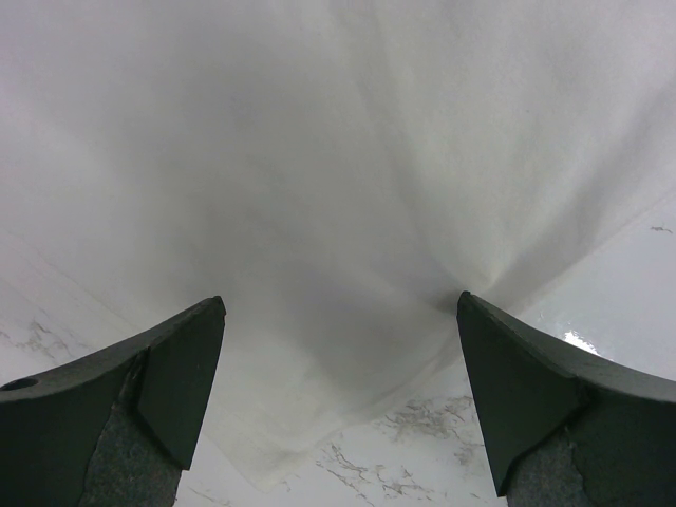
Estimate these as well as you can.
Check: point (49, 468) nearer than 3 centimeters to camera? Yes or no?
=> no
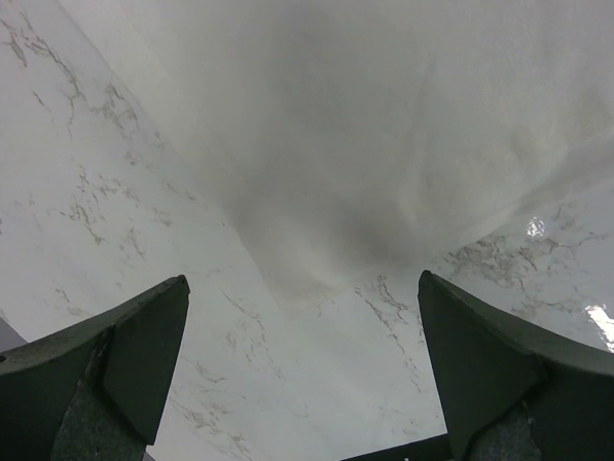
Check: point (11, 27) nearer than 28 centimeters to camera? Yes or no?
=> yes
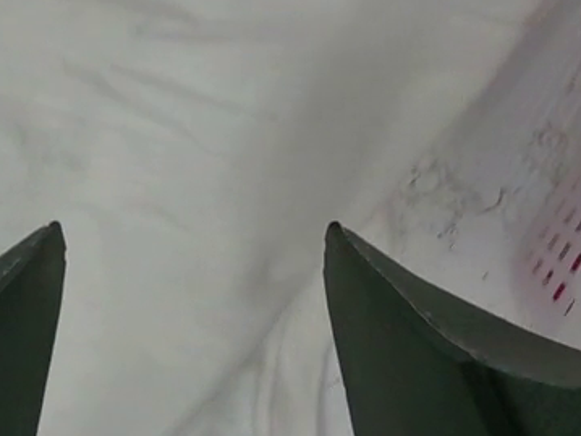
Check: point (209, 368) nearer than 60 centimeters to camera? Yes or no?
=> yes
